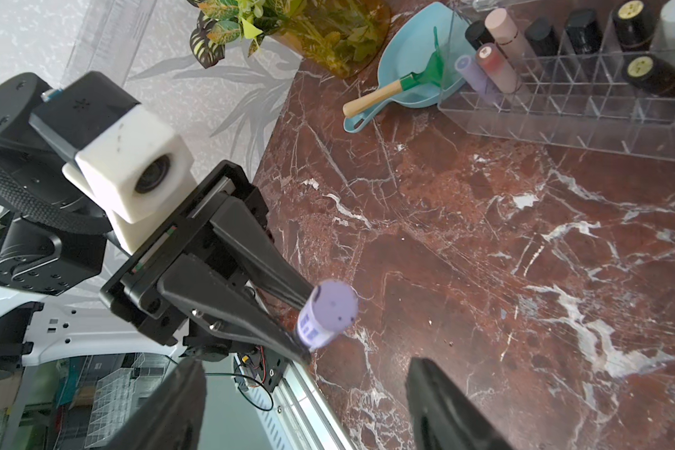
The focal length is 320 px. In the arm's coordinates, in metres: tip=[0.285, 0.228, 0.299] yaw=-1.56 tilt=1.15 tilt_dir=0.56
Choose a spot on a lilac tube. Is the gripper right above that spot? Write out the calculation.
Lilac tube: pixel (328, 313)
Spot straight below the gripper: (571, 357)
Gap right in the picture ≈ -0.010 m
Gap up in the picture ≈ 0.017 m
Picture right, in the arm's axes = (cos(yaw), sin(yaw)) = (cos(-1.56), sin(-1.56)) = (0.011, -1.000)
Picture up, in the arm's axes = (-sin(yaw), cos(yaw)) = (1.000, 0.011)
Move = gap right × picture right + gap up × picture up = -0.010 × (0.011, -1.000) + 0.017 × (1.000, 0.011) = (0.017, 0.010) m
Target = tip + move = (0.285, 0.228) + (0.017, 0.010) = (0.302, 0.238) m
Length of the move = √(0.017² + 0.010²) = 0.01972 m
Lined up (within 0.02 m)? 0.01972 < 0.02, so yes
